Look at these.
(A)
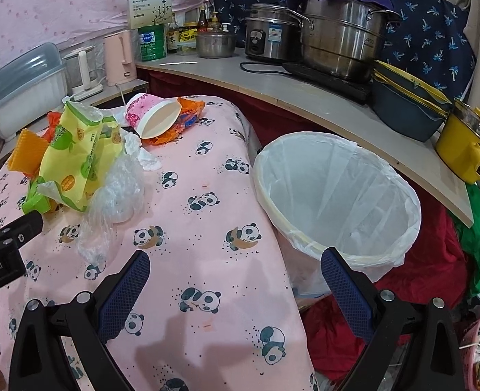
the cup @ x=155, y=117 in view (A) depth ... 295 mm
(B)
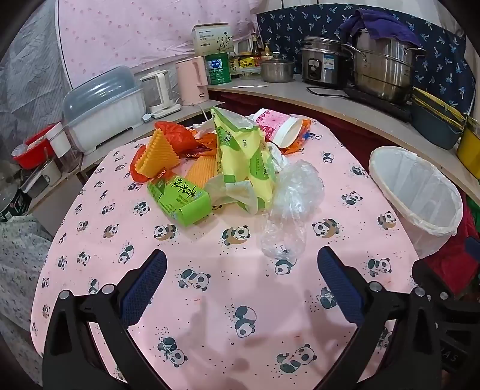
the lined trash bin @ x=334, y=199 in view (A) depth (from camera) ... 409 mm
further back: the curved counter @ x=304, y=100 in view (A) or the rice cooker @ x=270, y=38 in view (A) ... The rice cooker
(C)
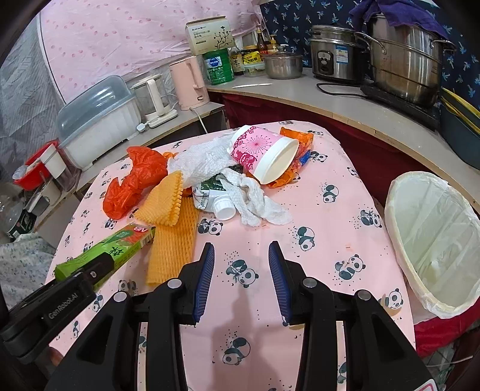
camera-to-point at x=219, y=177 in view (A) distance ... 275 mm
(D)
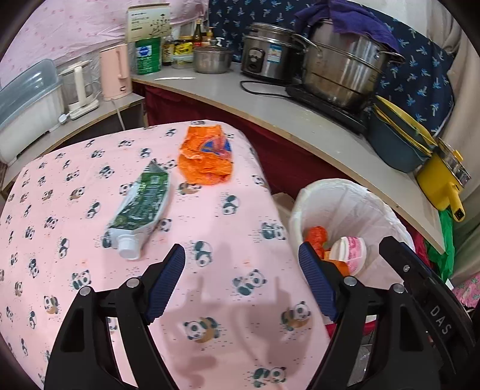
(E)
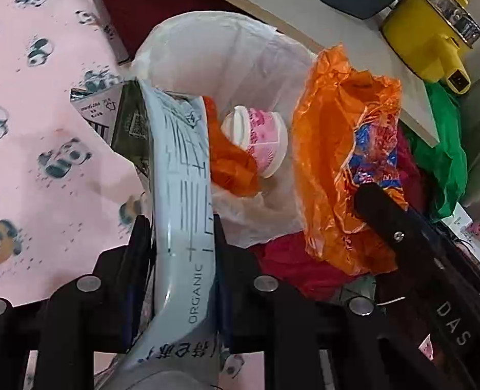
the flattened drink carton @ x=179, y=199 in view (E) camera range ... 99 mm
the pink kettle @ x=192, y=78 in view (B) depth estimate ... 731 mm
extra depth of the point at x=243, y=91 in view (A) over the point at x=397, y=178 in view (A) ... 198 mm
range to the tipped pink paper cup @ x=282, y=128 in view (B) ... 312 mm
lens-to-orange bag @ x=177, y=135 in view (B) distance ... 338 mm
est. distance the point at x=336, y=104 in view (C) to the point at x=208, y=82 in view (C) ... 687 mm
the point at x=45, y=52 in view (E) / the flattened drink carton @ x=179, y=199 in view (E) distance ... 220 mm
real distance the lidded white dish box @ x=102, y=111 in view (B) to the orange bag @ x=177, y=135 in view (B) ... 536 mm
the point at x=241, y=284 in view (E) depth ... 87 mm
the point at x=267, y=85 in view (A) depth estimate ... 493 mm
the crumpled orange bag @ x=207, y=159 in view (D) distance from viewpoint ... 286 mm
